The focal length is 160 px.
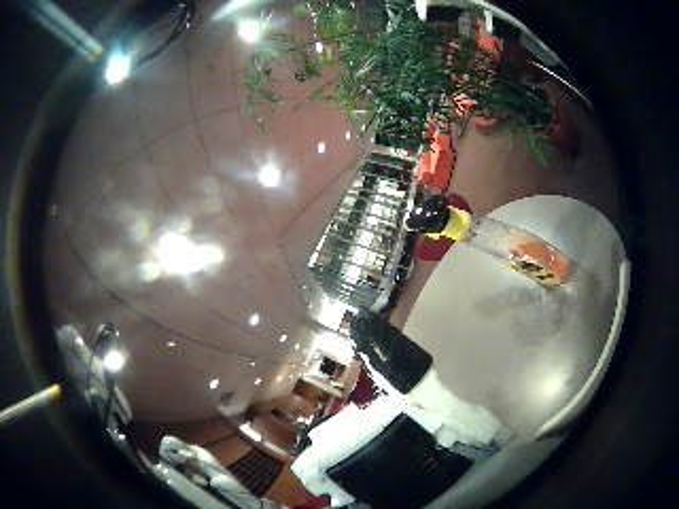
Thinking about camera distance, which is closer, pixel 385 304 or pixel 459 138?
pixel 459 138

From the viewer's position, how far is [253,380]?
3.451m

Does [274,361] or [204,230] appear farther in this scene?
[274,361]

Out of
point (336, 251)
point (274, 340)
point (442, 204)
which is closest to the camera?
point (442, 204)

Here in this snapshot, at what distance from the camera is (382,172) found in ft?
19.986

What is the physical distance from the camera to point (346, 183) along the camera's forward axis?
17.393 ft

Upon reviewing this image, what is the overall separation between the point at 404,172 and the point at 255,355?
7818 millimetres

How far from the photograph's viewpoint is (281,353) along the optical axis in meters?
4.448

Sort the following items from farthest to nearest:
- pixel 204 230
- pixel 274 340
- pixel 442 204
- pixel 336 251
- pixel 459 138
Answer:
pixel 336 251, pixel 274 340, pixel 459 138, pixel 204 230, pixel 442 204

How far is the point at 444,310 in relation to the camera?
0.433 metres

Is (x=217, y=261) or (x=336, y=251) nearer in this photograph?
(x=217, y=261)

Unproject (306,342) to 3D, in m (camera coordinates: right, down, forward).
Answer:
(-1.171, 3.496, 5.598)

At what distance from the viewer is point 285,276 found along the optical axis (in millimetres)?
3795

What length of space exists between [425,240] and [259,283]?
3047mm

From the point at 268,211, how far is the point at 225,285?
1467 mm

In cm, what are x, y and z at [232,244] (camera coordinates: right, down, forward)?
(-161.5, -8.6, 222.7)

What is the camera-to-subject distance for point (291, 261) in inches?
152.08

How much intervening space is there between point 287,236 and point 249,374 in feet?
12.478

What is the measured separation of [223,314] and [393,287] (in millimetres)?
4490

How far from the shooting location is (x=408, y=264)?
4.638m

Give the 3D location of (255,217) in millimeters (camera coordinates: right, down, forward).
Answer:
(-1369, -556, 2514)

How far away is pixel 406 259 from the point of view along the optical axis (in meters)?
4.663

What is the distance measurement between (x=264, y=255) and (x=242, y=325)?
1.539 meters
